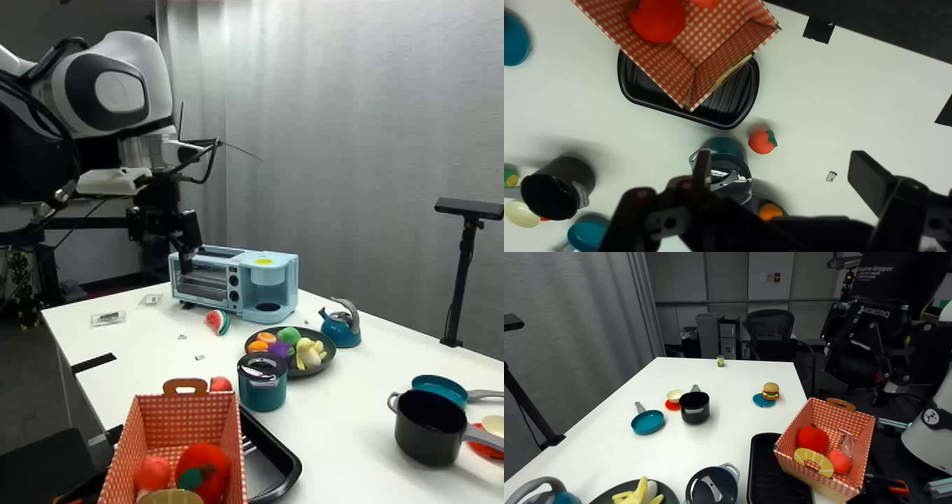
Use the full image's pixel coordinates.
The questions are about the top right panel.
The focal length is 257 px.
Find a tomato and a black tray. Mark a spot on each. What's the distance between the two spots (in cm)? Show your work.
Tomato: at (762, 141), depth ≈ 50.6 cm
Black tray: at (624, 84), depth ≈ 48.0 cm
Gap across the image ≈ 28.3 cm
Depth gap = 50.6 − 48.0 = 2.6 cm
Straight-line distance = √(gap across the image² + depth gap²) = √(28.3² + 2.6²) = 28.4 cm
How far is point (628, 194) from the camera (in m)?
0.107
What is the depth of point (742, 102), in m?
0.506
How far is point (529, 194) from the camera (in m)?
0.529
